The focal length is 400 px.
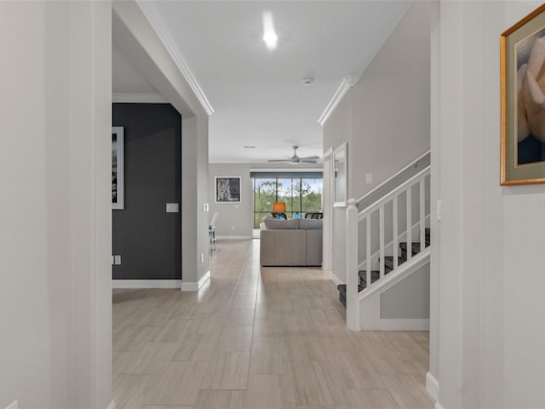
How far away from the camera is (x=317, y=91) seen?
5.26 metres

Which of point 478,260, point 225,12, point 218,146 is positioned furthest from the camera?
point 218,146

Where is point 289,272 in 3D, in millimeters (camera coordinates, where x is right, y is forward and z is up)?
(288, 6900, -1172)

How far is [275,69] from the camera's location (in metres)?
4.40

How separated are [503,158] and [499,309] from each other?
2.13ft

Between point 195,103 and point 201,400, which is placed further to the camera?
point 195,103

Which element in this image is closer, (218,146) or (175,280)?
(175,280)

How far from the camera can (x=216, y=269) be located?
23.6ft

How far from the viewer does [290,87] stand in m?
5.06

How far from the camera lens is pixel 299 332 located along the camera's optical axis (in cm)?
356

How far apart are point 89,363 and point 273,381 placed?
117 cm

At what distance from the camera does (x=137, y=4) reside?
9.35 ft

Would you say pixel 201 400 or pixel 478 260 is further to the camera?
pixel 201 400

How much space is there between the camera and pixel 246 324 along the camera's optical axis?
12.5 feet

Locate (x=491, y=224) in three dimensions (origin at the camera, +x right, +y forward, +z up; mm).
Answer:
(957, 1755, -86)

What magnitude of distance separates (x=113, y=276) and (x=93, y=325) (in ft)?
12.4

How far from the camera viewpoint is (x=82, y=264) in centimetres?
188

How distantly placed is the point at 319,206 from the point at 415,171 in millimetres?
9239

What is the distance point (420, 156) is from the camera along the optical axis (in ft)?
14.1

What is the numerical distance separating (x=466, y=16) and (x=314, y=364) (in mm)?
2308

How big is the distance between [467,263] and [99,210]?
177 cm

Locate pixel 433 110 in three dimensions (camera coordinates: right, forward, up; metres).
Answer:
(0.87, 2.18, 0.51)

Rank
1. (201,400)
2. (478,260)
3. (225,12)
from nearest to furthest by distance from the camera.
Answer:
(478,260) < (201,400) < (225,12)
